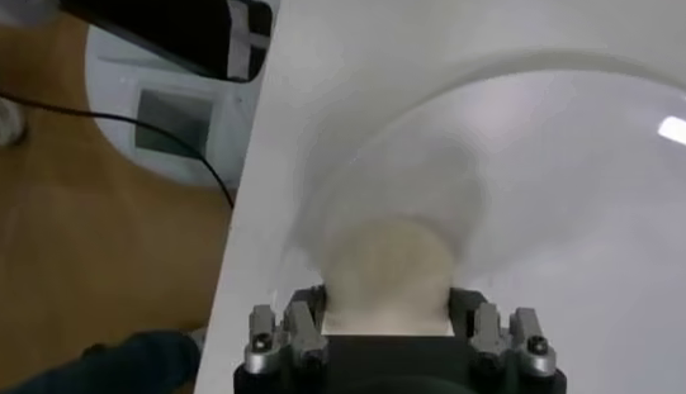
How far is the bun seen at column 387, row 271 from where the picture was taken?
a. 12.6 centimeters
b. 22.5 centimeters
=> b.
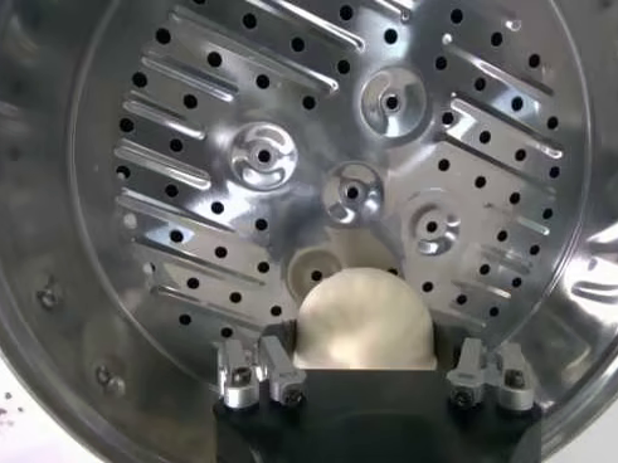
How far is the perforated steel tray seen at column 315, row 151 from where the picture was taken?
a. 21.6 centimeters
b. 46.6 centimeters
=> a.
